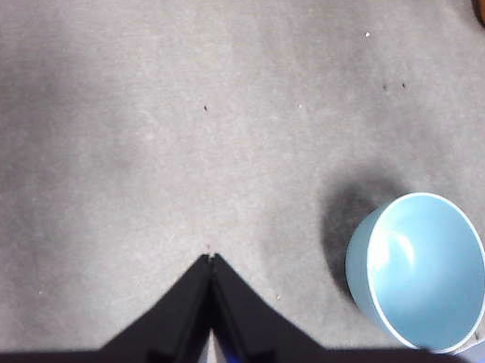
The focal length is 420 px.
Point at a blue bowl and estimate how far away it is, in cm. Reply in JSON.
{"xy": [417, 271], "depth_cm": 36.6}
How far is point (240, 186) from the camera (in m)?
0.337
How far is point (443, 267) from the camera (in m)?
0.354
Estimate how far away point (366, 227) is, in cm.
32.5
